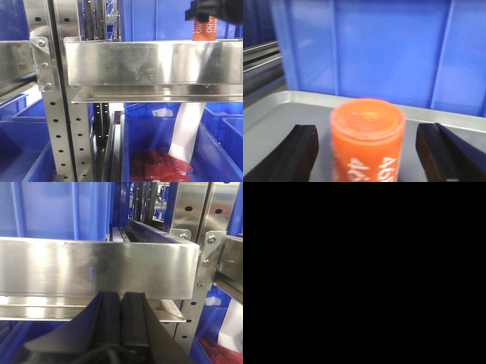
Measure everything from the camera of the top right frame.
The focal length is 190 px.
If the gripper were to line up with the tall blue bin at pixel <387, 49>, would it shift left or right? Right
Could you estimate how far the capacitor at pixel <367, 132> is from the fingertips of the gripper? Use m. Roughly 0.019 metres
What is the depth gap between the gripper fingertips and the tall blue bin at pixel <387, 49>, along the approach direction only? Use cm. Roughly 14.0 centimetres
